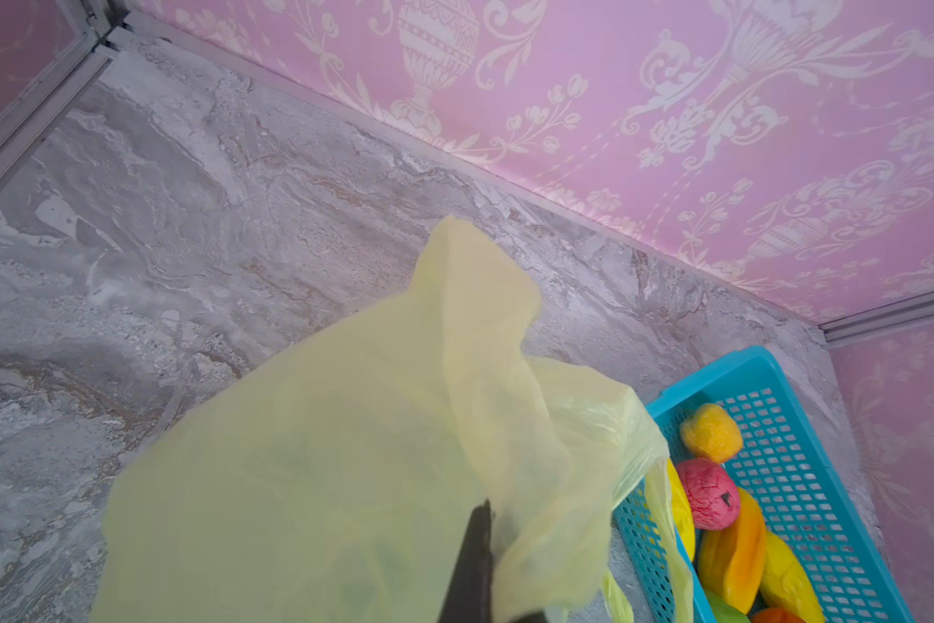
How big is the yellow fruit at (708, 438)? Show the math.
Real size ≈ 5.9 cm
Endpoints: (692, 453), (731, 418)
Apparent size = √((731 − 692)² + (453 − 418)²) = 52 px
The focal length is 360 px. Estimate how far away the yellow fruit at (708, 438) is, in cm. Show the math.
Distance from the camera = focal length × real size / apparent size = 360 × 5.9 / 52 = 40.8 cm
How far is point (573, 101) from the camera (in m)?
0.409
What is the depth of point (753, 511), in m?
0.411
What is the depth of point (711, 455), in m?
0.417
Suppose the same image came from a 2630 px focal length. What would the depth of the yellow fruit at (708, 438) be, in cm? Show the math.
Distance from the camera = focal length × real size / apparent size = 2630 × 5.9 / 52 = 298.4 cm
